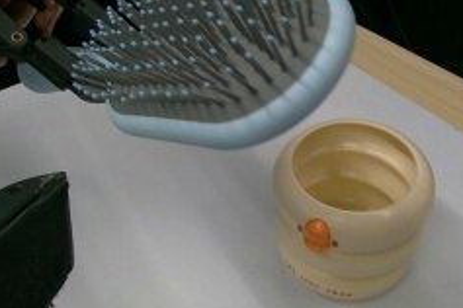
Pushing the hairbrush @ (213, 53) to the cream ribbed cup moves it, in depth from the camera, farther
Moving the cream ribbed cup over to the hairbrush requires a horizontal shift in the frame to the left.
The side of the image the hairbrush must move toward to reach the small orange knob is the right.
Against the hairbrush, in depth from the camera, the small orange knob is farther.
